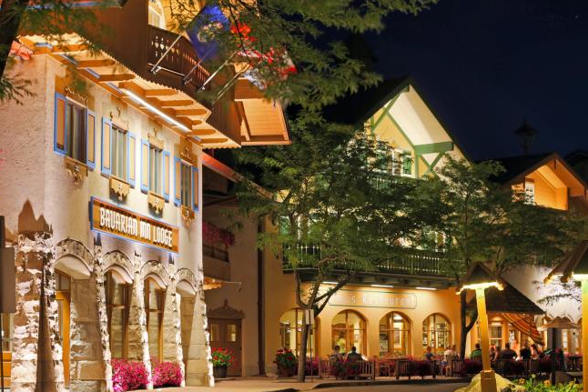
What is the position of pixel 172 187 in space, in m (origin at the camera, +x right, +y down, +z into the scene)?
(-3.48, -0.23, 32.67)

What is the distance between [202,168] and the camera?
129 feet

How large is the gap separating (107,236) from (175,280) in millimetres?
5037

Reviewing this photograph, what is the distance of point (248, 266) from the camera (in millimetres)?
44247

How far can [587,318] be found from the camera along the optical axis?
30.5 ft

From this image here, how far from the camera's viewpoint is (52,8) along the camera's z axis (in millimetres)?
20025

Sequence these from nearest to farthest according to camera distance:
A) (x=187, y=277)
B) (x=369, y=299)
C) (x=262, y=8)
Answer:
(x=262, y=8) < (x=187, y=277) < (x=369, y=299)

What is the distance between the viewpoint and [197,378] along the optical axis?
109 ft

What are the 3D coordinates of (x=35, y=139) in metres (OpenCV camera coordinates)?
(-5.54, -1.21, 24.54)

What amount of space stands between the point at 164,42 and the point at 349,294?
22.1 meters

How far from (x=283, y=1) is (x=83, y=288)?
9.95 meters

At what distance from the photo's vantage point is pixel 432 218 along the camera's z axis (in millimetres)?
42784

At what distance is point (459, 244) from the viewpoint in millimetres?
44349

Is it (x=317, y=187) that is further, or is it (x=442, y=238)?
(x=442, y=238)

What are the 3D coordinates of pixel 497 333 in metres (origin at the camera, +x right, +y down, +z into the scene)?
(10.28, 6.94, 57.52)

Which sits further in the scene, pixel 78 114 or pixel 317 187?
pixel 317 187

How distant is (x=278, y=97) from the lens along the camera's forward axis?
72.7 feet

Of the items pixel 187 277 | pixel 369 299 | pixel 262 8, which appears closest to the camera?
pixel 262 8

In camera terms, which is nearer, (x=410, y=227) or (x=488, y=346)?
(x=488, y=346)

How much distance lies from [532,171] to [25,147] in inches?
1485

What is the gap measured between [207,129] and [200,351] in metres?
6.53

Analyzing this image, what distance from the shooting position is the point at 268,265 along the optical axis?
45.3 m

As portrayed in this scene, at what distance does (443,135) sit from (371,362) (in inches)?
621
